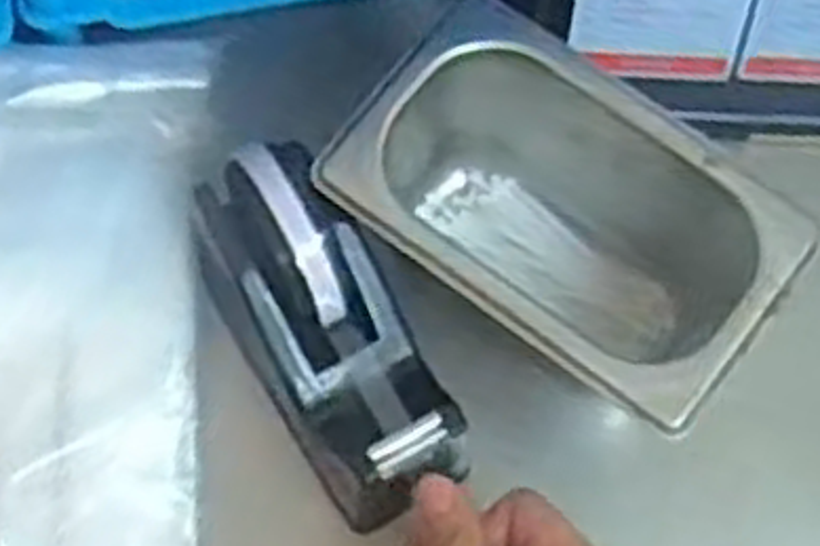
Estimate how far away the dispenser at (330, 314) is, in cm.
58.9
